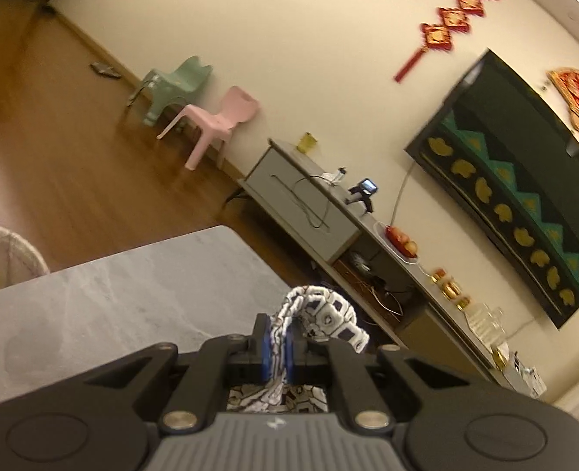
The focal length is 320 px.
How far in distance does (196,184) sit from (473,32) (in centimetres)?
207.4

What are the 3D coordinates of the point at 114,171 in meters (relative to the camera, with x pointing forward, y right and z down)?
(1.448, -0.886, -0.335)

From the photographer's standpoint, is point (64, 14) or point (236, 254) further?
point (64, 14)

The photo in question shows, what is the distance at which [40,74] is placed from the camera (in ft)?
5.230

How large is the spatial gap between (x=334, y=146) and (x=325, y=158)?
4.05 inches

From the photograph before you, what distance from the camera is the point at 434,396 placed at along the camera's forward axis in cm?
6.2

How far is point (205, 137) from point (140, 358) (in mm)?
2062

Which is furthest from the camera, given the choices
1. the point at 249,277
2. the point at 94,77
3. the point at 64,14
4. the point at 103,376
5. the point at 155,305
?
the point at 64,14

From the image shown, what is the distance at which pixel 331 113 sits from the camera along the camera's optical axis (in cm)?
199.2

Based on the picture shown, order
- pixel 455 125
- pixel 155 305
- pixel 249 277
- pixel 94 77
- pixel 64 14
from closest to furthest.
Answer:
1. pixel 155 305
2. pixel 249 277
3. pixel 455 125
4. pixel 94 77
5. pixel 64 14

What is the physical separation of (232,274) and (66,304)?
285mm

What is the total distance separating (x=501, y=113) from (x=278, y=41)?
1.561 m

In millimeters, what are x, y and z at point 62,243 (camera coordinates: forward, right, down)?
(936, -800, 22)

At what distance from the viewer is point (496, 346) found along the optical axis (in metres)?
1.688

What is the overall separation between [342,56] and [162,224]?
5.095 feet

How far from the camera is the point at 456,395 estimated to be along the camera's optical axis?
0.061 metres

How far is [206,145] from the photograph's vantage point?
1982 millimetres

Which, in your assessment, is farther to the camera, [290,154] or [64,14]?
[64,14]

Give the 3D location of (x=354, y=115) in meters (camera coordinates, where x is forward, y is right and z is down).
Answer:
(1.937, 0.418, -0.768)

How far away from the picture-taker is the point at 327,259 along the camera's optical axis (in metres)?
1.745

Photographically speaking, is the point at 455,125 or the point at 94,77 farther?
the point at 94,77

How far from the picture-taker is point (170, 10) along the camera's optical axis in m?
2.240

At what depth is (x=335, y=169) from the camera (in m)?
2.044
